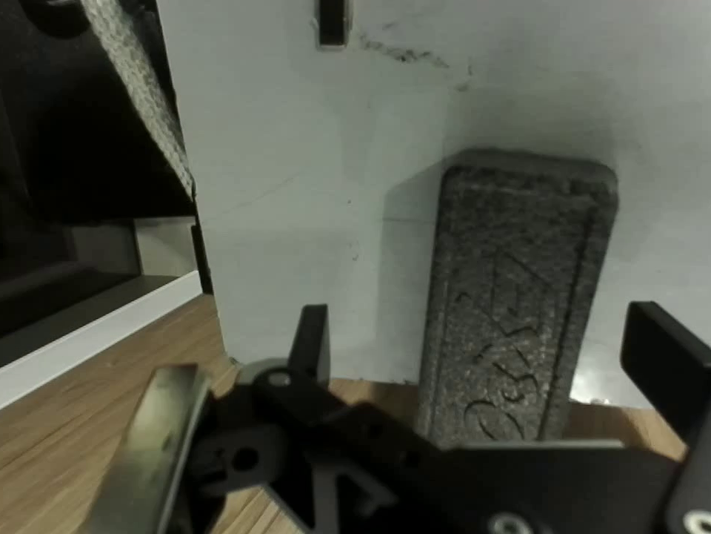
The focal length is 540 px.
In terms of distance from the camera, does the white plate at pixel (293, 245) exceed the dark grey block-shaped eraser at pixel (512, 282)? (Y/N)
Y.

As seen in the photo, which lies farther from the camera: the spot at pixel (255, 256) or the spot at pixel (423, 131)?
The spot at pixel (255, 256).

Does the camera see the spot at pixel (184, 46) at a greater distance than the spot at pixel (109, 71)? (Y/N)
N.

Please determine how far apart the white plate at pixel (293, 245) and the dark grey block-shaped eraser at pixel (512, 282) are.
Approx. 3.7 inches.

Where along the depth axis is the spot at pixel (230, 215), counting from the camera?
Approx. 9.0 inches.

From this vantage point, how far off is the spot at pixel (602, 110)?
Approx. 6.6 inches.

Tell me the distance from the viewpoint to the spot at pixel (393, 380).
Approx. 8.8 inches.

